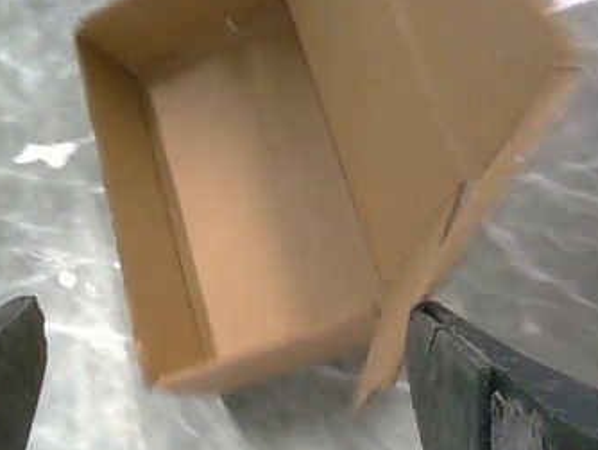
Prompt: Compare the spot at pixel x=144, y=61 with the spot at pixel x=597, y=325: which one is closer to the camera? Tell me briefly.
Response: The spot at pixel x=597, y=325, I think.

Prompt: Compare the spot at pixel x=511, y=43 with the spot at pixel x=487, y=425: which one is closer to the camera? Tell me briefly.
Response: The spot at pixel x=487, y=425, I think.

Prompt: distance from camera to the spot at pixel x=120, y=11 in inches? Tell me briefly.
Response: 13.3 inches from the camera.

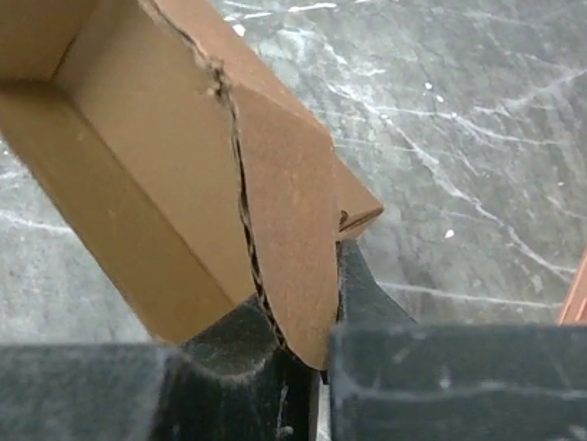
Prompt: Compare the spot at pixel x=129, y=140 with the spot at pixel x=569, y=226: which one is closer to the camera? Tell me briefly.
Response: The spot at pixel x=129, y=140, I think.

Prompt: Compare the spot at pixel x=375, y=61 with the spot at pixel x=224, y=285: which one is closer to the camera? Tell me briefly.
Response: The spot at pixel x=224, y=285, I think.

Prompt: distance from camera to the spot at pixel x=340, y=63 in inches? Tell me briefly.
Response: 13.3 inches from the camera.

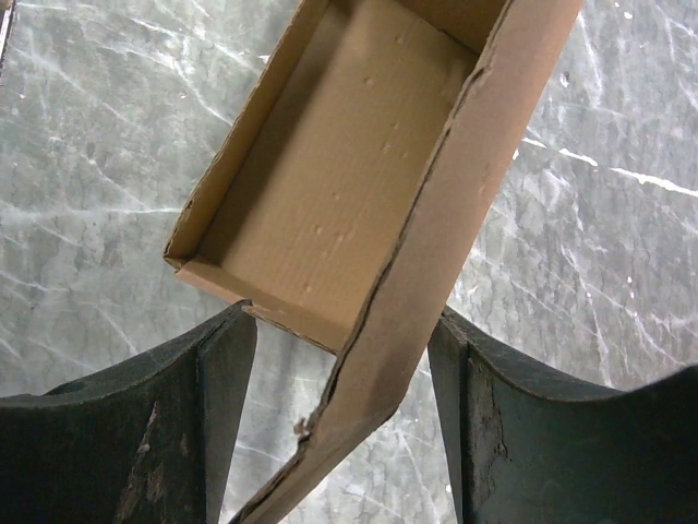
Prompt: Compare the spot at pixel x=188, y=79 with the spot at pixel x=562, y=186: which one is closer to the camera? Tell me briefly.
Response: The spot at pixel x=188, y=79, I think.

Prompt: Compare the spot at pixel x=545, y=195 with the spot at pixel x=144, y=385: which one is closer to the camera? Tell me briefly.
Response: The spot at pixel x=144, y=385, I think.

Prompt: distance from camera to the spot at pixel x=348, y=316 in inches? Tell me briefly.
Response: 8.7 inches from the camera.

